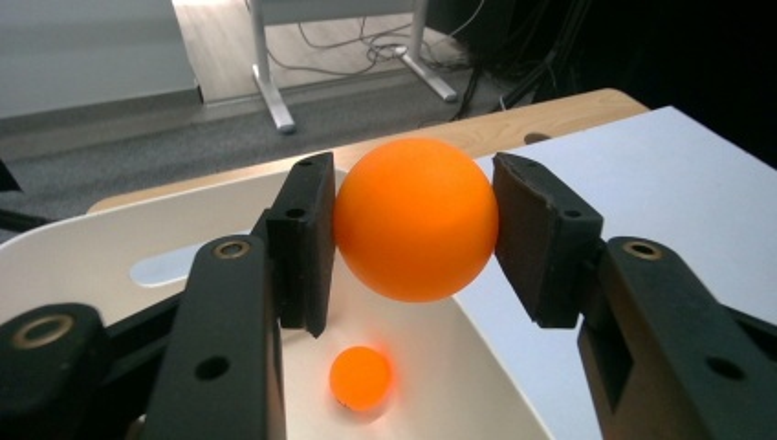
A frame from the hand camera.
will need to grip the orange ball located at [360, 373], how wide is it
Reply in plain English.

I'd say 4.0 centimetres.

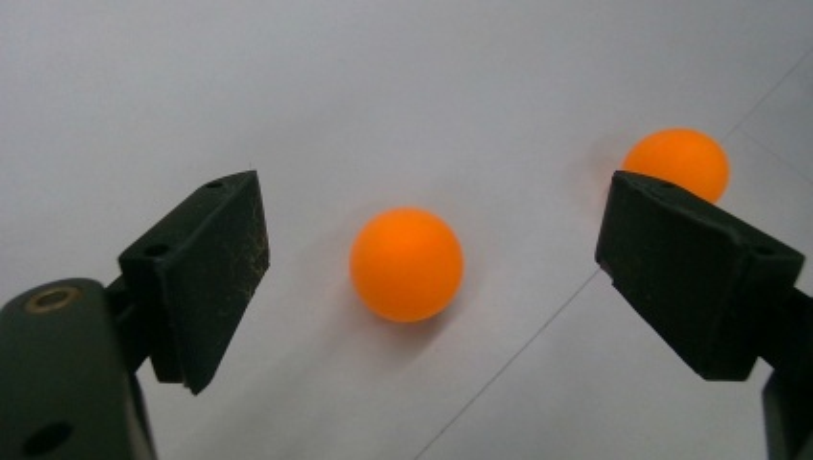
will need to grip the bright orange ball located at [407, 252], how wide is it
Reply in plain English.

I'd say 3.7 centimetres.

